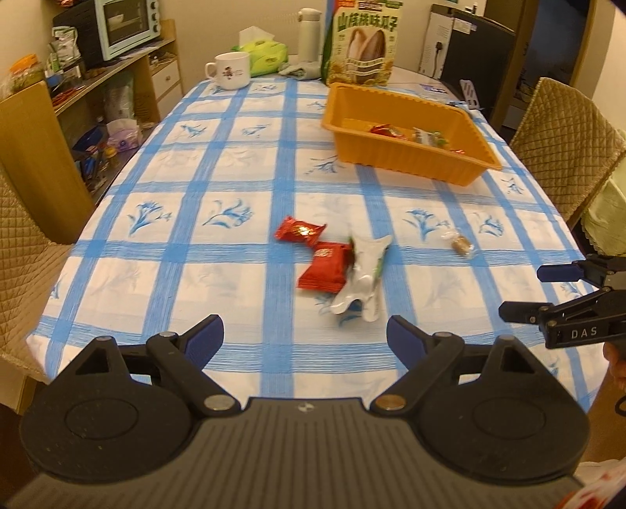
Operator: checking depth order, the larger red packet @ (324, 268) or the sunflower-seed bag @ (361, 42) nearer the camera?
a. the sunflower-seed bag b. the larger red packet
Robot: b.
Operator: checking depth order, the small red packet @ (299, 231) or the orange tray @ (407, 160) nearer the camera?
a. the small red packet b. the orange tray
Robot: a.
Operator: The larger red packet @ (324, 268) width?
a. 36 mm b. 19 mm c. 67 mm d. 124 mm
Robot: a.
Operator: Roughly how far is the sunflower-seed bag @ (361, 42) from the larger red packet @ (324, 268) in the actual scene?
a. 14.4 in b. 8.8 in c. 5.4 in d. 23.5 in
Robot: d.
